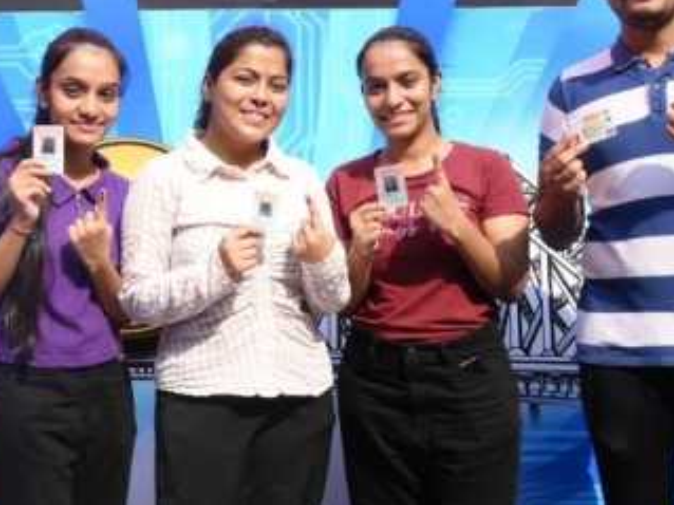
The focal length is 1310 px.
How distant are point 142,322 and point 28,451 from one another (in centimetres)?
34

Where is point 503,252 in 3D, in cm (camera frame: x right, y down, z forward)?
(33, 0, 260)

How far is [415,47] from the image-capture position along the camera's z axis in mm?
2620

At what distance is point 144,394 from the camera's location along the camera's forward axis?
131 inches

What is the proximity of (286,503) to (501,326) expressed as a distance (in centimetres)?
69

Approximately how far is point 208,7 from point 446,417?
1314mm

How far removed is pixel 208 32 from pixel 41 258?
3.30 feet

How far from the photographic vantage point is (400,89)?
2614mm

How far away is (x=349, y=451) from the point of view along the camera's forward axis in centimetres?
277

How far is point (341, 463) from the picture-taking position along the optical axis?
3.30 m

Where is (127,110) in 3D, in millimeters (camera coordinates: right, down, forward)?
(-539, -362, 3353)

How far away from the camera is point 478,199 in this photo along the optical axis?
2.67 m

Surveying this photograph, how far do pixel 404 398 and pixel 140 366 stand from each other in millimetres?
918

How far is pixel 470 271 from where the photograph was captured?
2666mm

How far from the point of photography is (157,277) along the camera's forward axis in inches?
97.4

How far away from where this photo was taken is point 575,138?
2.51 meters

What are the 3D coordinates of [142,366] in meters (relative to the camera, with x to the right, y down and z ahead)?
(-0.50, 0.29, 3.31)

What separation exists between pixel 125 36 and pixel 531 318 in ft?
4.11
